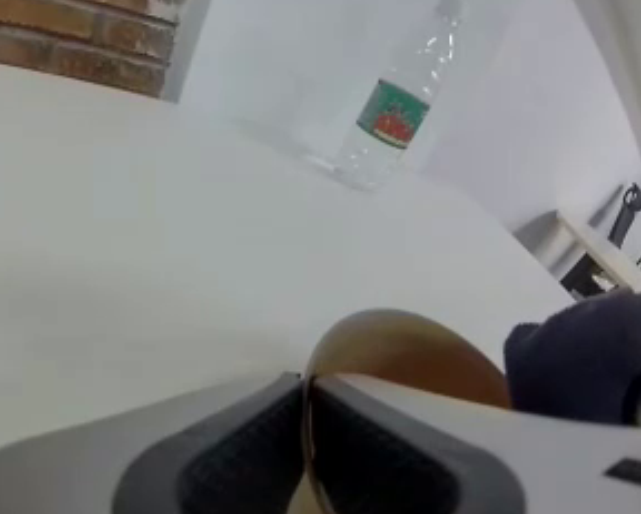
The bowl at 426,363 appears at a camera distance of 164 mm.
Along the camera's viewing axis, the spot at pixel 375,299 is 238 mm out.
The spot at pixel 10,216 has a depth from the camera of 130 mm.
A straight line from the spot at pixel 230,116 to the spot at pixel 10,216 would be 272 mm long.
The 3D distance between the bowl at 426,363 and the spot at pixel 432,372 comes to 7 mm.
